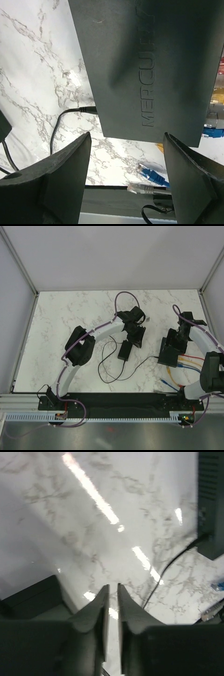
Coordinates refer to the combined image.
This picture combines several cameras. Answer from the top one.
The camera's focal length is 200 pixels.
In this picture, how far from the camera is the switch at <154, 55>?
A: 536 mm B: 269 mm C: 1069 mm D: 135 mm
D
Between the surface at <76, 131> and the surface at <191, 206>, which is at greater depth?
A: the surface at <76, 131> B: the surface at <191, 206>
A
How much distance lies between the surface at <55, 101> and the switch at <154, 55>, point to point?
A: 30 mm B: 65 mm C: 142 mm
C
